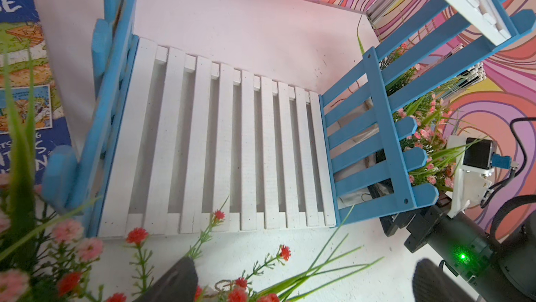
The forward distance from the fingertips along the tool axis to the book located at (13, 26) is 170 millimeters.
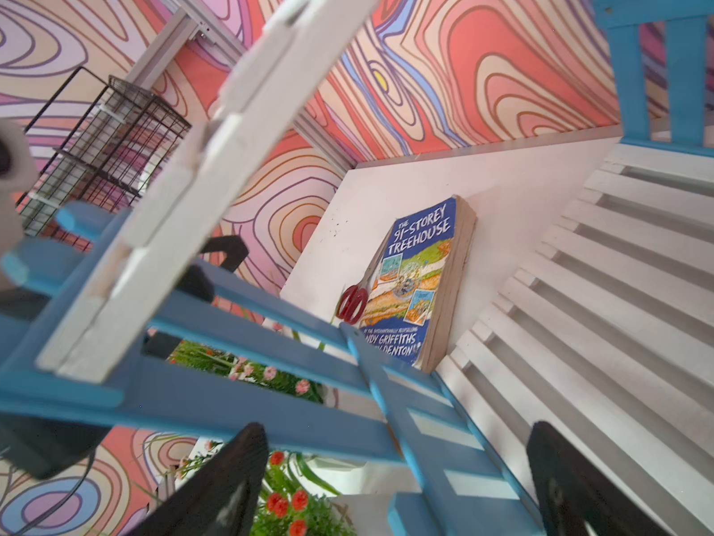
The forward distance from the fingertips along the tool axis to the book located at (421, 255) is 280 millimeters.
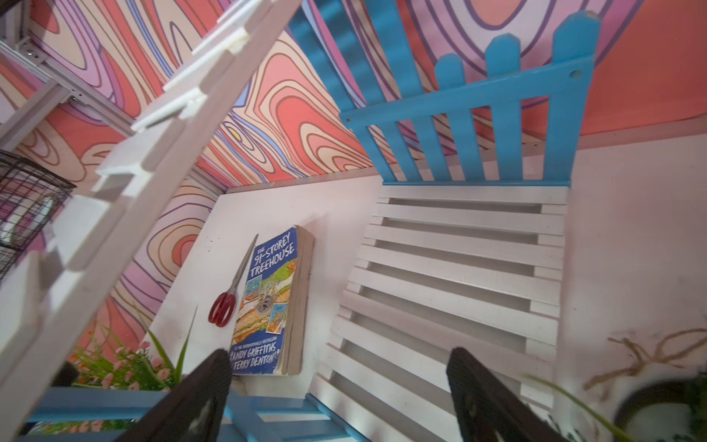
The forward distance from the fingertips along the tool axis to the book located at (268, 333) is 180 millimeters.
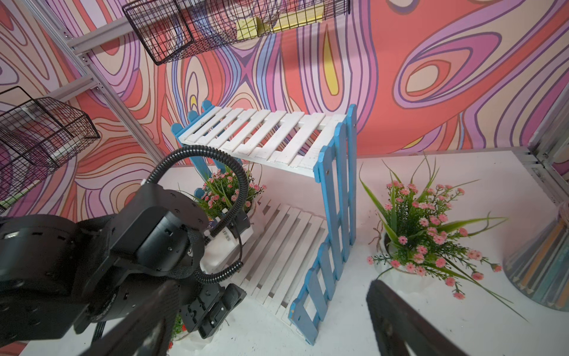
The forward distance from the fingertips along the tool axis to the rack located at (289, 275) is 221 millimeters.
